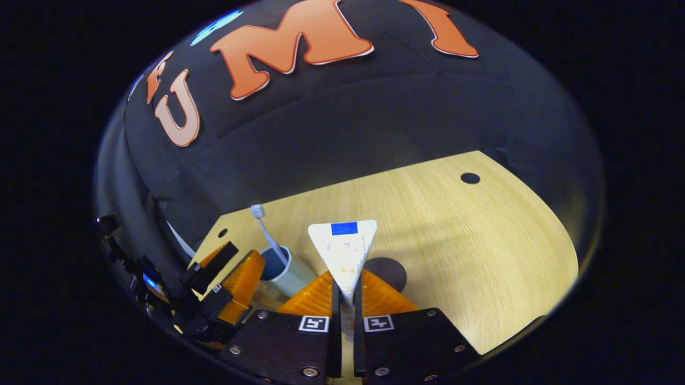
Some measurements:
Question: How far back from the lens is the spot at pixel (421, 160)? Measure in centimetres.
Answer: That's 55.5 centimetres.

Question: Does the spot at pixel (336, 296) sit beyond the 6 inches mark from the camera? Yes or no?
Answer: no

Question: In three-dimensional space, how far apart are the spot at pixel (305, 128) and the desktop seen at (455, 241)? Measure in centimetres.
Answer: ~49.9 centimetres

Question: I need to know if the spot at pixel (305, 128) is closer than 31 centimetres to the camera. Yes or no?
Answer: no

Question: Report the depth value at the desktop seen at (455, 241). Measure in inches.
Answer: Estimated at 11.4 inches.

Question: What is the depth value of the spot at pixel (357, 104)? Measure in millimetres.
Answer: It's roughly 441 millimetres from the lens.

